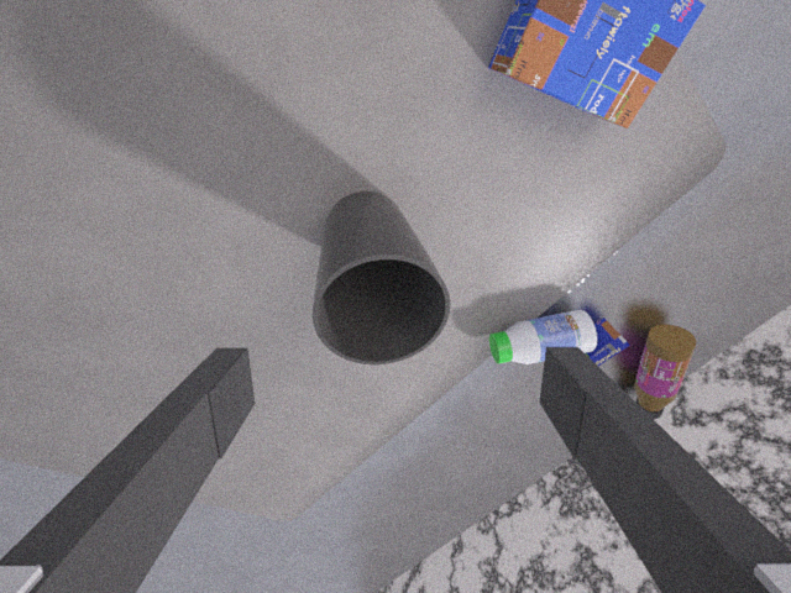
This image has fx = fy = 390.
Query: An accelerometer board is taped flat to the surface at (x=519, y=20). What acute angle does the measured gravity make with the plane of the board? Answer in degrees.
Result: 0
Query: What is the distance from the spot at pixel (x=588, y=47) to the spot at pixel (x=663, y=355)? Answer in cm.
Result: 32
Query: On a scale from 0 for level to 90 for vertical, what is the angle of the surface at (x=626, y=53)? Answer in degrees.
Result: 0
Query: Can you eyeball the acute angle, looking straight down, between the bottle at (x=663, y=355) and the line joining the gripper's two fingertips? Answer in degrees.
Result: 80
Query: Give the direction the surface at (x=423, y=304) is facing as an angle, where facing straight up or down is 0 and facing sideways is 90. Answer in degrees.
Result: 86
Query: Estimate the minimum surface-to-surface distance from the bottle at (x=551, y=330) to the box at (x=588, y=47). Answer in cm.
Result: 17
